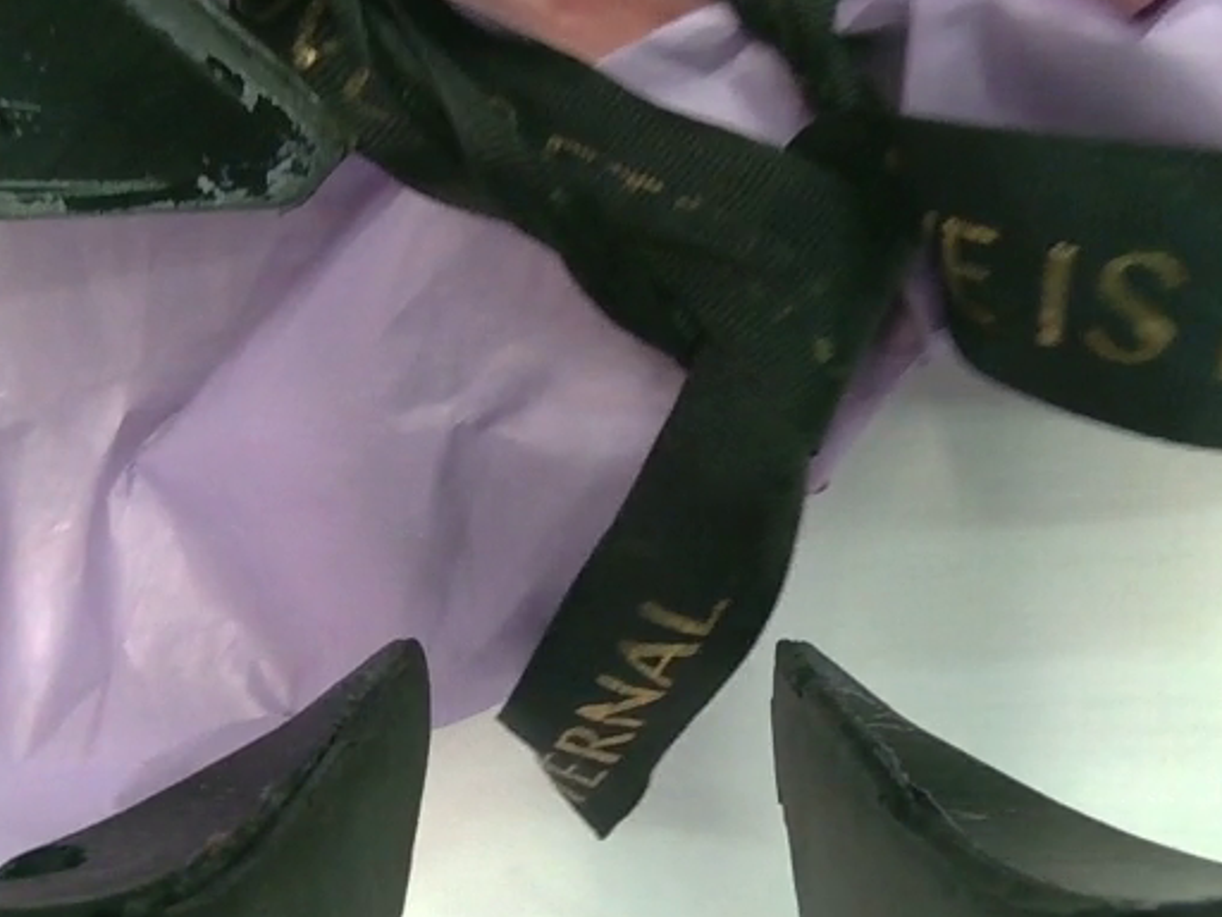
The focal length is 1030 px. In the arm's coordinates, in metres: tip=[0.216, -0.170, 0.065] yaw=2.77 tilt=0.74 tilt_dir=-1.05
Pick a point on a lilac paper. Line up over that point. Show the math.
Lilac paper: at (137, 457)
Where the gripper would land: (598, 661)
Offset right in the picture ≈ -0.079 m
Offset up in the picture ≈ 0.022 m
Picture right, in the arm's axes = (cos(yaw), sin(yaw)) = (cos(2.77), sin(2.77)) = (-0.932, 0.363)
Picture up, in the arm's axes = (-sin(yaw), cos(yaw)) = (-0.363, -0.932)
Move = offset right * picture right + offset up * picture up = -0.079 * (-0.932, 0.363) + 0.022 * (-0.363, -0.932) = (0.066, -0.049) m
New position = tip + move = (0.216, -0.170) + (0.066, -0.049) = (0.282, -0.219) m
Distance to move = sqrt(0.066^2 + (-0.049)^2) = 0.082 m
Lined up to begin with (within 0.02 m)? 0.082 >= 0.02, so no
